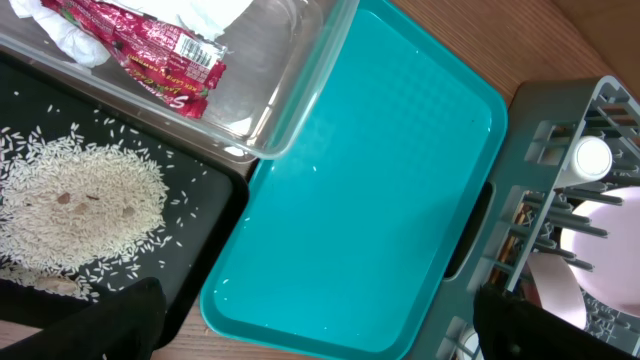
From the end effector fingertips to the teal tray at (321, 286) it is 319 millimetres.
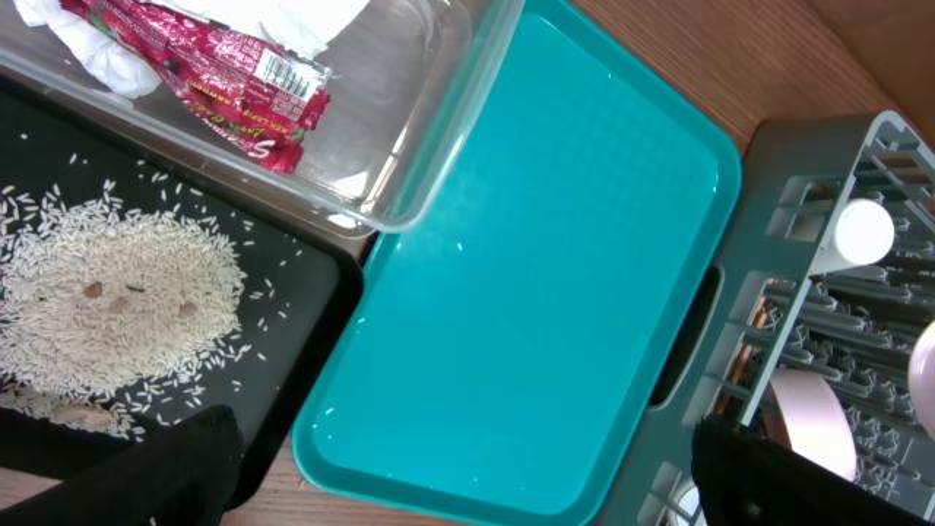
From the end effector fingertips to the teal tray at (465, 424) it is 321 millimetres.
